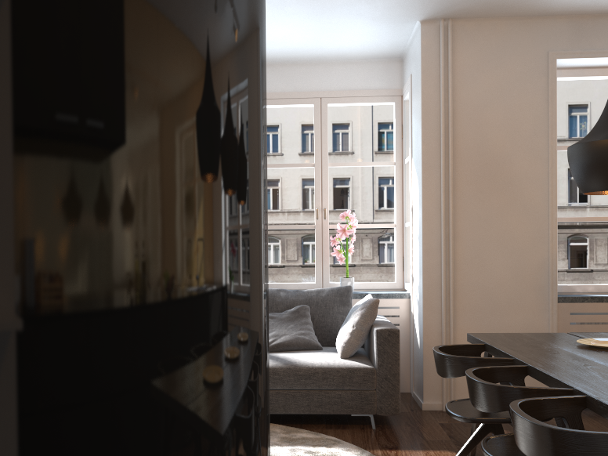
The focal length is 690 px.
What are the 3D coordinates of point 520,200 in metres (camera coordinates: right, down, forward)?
(1.54, -0.19, 5.03)

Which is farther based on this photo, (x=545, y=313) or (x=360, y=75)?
(x=360, y=75)

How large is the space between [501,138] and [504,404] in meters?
3.00

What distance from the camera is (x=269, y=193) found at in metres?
61.3

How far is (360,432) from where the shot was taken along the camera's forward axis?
434cm

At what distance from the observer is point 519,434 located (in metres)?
2.01

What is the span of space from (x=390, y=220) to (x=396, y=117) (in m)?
53.0

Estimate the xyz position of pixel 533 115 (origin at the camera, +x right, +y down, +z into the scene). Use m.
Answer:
(1.62, -0.79, 5.06)

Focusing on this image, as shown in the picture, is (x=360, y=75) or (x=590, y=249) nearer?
(x=360, y=75)

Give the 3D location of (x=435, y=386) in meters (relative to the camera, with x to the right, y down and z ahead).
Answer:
(0.94, 1.14, 4.99)

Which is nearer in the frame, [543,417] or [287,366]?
[543,417]

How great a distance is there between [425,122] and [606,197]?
48.5 metres

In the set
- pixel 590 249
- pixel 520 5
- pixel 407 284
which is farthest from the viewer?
pixel 590 249

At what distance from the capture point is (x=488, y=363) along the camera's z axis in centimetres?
306

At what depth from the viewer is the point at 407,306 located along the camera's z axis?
5641 millimetres

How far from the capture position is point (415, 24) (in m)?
5.16

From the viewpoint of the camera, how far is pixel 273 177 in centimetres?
6137

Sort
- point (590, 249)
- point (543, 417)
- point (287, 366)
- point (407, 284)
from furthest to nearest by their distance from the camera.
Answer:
point (590, 249) > point (407, 284) > point (287, 366) > point (543, 417)

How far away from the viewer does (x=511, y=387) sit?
2405mm

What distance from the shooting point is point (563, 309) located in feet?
16.4

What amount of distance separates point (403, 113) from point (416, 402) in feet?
7.91

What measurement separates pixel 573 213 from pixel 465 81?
48099 mm

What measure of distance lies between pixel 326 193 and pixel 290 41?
1298 mm
